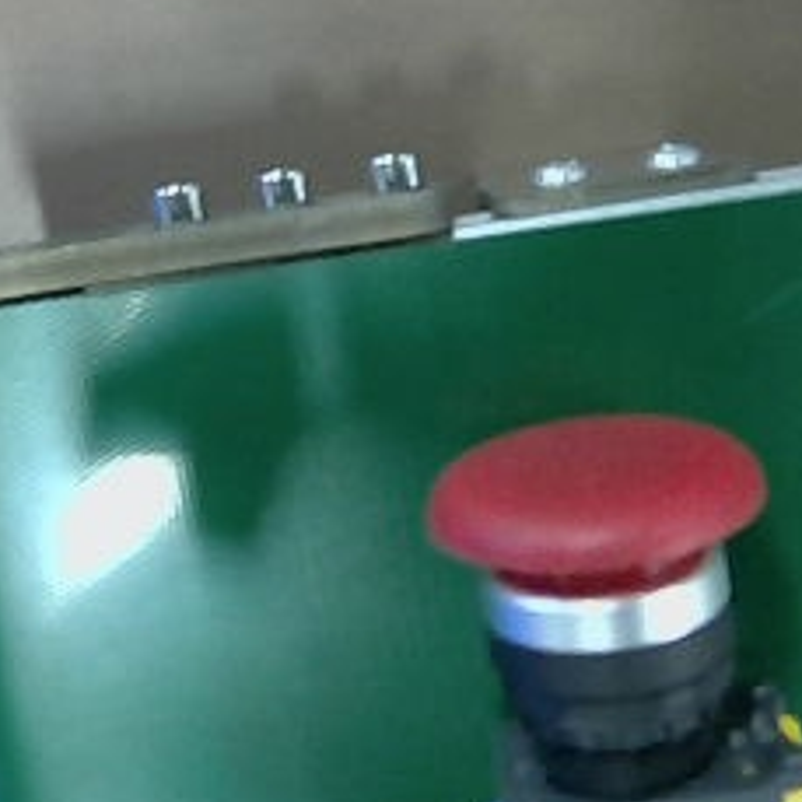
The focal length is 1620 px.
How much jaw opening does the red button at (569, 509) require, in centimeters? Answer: Approx. 2.2cm
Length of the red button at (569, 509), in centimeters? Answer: Approx. 4.2cm
